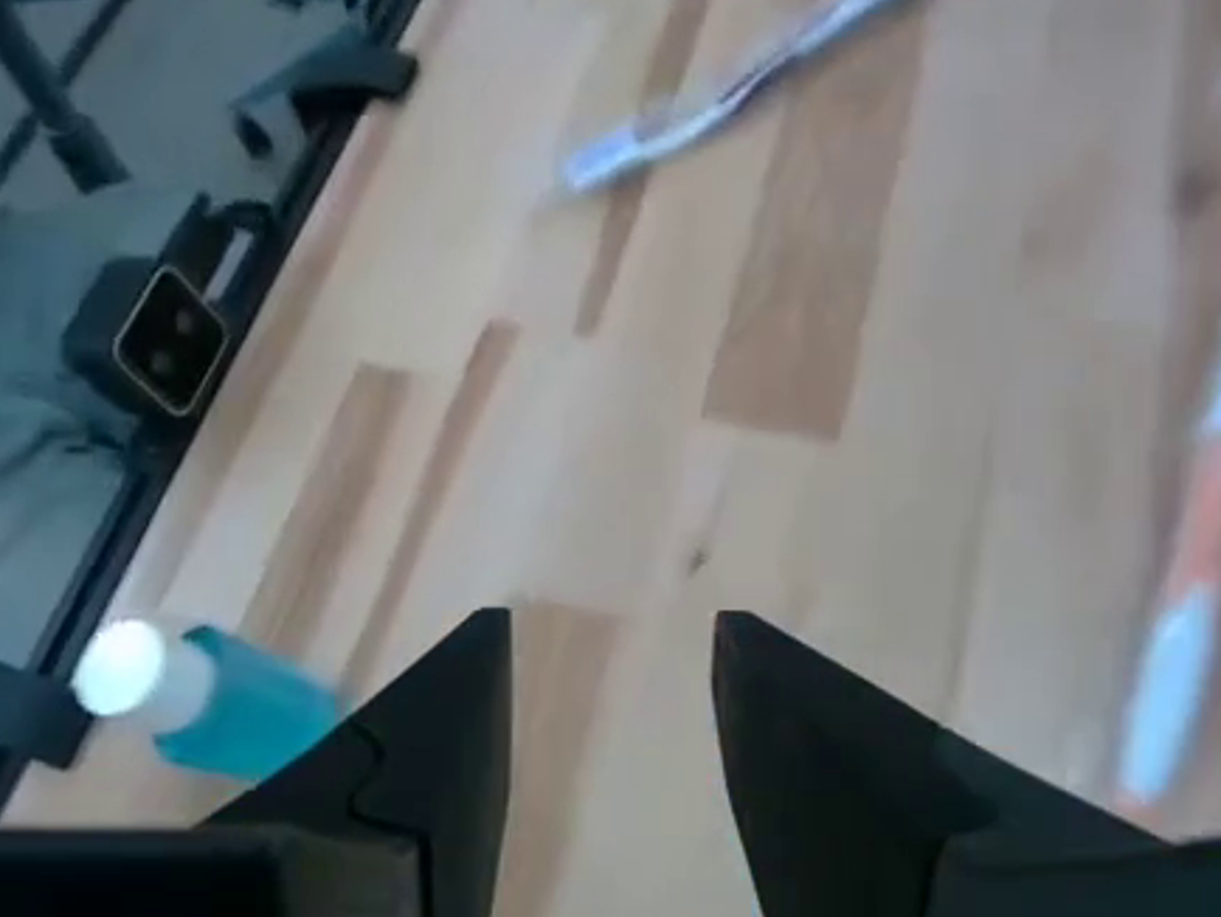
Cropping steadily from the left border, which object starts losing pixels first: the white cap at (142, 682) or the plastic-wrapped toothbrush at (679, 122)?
the white cap
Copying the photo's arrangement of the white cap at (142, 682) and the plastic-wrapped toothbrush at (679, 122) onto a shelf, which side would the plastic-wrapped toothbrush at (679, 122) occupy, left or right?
right
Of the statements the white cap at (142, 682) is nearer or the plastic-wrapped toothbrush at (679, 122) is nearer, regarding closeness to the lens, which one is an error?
the plastic-wrapped toothbrush is nearer
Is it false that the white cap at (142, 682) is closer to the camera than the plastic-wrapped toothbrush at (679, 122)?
no
